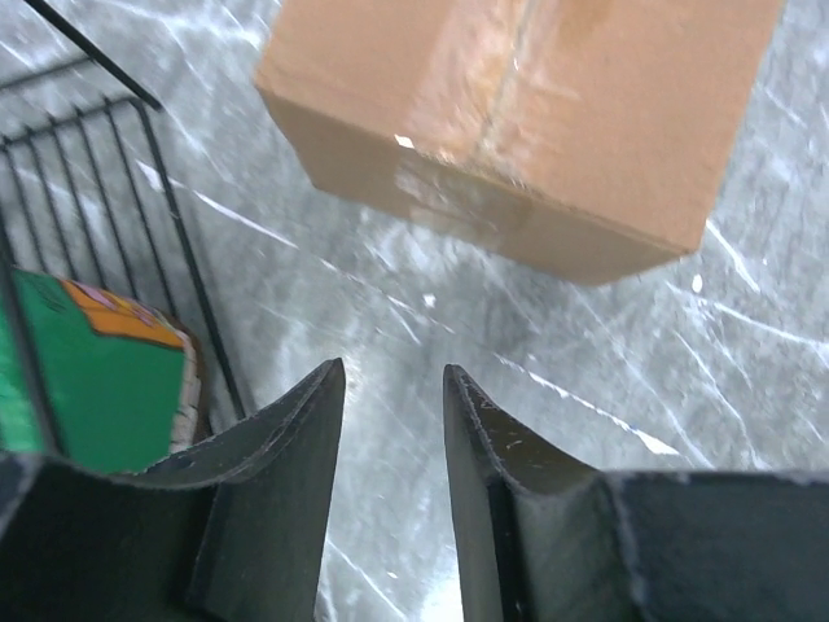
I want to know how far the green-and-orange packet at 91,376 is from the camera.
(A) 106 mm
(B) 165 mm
(B) 165 mm

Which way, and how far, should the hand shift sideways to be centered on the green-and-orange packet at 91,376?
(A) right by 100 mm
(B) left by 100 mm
(B) left by 100 mm

